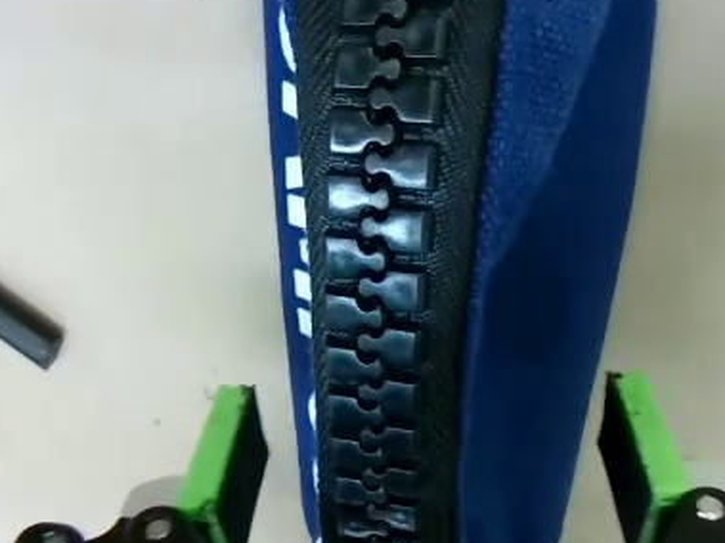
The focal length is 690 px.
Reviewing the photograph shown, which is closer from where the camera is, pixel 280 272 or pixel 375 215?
pixel 375 215

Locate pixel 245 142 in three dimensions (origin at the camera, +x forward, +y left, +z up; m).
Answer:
(0.182, 0.031, 0.034)

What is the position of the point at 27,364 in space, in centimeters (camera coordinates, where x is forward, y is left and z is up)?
(23.1, 12.1, -3.5)

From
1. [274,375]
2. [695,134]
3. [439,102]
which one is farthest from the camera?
[274,375]

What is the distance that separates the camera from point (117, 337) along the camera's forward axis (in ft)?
0.712

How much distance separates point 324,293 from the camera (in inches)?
3.54

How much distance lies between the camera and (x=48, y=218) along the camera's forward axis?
20.3 cm

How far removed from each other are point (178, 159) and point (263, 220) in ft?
0.096

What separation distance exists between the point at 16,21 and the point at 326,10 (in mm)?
143

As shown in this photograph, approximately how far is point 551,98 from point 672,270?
0.113 m

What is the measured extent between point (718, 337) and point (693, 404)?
0.078ft

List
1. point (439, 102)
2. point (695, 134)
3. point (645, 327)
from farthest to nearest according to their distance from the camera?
point (645, 327), point (695, 134), point (439, 102)

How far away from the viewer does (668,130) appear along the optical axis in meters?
0.161

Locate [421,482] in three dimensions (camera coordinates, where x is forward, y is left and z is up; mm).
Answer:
(98, -8, -31)

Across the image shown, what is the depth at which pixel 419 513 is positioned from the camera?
0.330 ft

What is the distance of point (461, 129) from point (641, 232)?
0.364 feet

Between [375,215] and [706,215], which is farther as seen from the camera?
[706,215]

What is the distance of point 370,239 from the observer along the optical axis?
0.086 m

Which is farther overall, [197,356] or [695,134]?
[197,356]

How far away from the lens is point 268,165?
7.22 inches

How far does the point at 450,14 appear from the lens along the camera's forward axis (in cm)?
7.8

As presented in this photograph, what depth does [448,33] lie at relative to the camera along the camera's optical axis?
79 millimetres

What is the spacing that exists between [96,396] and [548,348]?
0.160 meters
